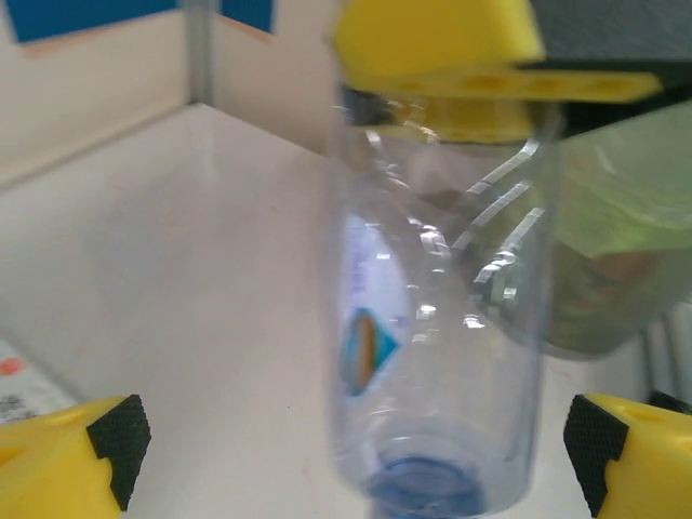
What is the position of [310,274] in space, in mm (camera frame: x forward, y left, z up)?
(471, 40, -17)

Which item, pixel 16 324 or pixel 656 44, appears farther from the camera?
pixel 16 324

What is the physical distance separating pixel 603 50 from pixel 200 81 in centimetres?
73.9

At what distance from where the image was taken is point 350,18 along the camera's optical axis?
0.283ft

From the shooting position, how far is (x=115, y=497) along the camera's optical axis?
8.4 centimetres

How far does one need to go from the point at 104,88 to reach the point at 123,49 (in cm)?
5.9

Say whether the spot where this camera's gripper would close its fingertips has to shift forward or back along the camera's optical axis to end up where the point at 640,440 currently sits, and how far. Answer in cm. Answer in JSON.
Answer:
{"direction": "back", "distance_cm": 2.3}

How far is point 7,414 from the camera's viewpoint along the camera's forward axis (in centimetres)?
26.6

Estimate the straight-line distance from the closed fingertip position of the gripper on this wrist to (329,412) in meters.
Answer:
0.285

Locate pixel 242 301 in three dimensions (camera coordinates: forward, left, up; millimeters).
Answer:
(427, 104, -42)

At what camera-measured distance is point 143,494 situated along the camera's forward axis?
0.292 metres

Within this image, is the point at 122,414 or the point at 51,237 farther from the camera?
the point at 51,237

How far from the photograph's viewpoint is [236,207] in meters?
0.528

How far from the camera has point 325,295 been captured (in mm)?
454

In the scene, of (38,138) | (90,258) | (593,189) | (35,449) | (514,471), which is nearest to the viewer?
(35,449)

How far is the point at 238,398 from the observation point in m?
0.354

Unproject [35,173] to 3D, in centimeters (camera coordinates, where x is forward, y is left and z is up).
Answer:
(51.1, 37.9, 10.4)

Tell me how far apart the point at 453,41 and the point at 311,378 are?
1.123ft

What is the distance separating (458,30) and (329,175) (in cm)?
55.2

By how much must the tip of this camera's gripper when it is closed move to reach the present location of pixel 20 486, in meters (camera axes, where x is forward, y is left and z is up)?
(-0.033, 0.049, 0.002)

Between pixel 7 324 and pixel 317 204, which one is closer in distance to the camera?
pixel 7 324

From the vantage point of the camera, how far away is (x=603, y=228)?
33.3 cm

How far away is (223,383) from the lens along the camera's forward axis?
1.186ft

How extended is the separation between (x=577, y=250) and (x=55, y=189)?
0.553 m

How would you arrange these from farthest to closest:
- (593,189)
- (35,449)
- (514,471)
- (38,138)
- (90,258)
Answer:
1. (38,138)
2. (90,258)
3. (514,471)
4. (593,189)
5. (35,449)

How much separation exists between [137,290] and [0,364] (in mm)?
136

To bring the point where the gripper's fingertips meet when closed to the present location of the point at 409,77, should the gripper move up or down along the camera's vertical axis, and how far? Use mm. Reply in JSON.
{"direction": "up", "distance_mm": 71}
